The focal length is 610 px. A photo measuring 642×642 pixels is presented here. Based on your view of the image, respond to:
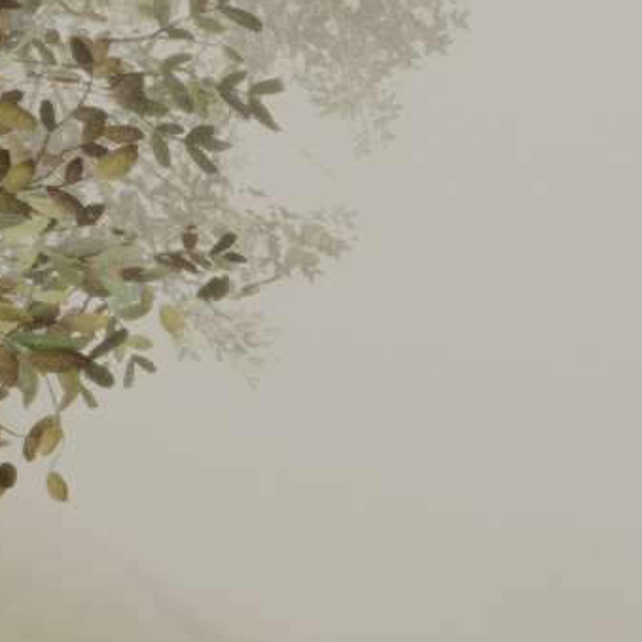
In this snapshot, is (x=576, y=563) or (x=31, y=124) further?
(x=576, y=563)

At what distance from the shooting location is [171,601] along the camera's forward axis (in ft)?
90.9

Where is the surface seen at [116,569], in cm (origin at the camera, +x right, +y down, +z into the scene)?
(-1021, 1274, 3086)

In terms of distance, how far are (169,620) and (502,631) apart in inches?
1183

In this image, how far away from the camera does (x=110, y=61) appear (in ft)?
8.82

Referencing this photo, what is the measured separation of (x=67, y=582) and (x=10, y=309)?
67.2 feet

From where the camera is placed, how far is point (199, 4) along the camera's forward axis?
3.08 metres

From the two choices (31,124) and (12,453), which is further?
(12,453)

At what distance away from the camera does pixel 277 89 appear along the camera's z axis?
10.0 ft

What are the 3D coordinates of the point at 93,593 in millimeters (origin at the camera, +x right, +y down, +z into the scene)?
(-7413, 9122, 20131)

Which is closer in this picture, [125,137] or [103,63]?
[103,63]

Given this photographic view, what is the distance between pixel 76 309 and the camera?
2.40 metres

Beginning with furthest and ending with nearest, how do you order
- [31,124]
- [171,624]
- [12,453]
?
1. [12,453]
2. [171,624]
3. [31,124]

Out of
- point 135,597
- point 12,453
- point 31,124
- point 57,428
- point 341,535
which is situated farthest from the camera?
point 341,535

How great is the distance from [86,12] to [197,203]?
3099 mm

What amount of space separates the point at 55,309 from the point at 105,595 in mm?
20903

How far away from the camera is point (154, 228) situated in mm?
7772
